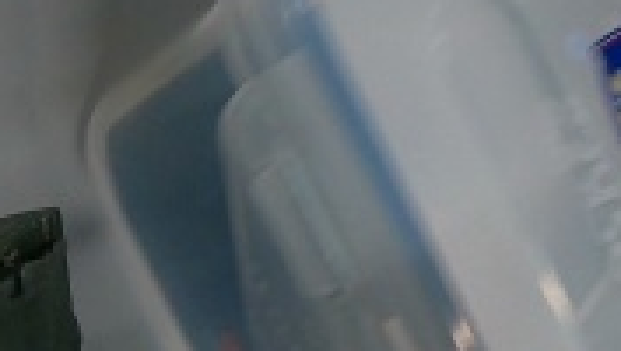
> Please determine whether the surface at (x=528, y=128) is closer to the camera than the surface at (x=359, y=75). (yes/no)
no
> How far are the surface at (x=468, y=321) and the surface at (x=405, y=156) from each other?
roughly 2.4 centimetres
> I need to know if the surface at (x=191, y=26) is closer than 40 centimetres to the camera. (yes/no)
yes
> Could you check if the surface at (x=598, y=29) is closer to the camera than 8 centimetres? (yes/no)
no
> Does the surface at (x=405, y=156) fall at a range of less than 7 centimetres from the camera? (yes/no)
no
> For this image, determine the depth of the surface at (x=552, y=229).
roughly 12.1 centimetres
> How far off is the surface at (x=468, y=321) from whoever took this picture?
roughly 10.1 centimetres
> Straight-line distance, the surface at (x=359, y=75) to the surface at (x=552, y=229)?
roughly 4.4 centimetres
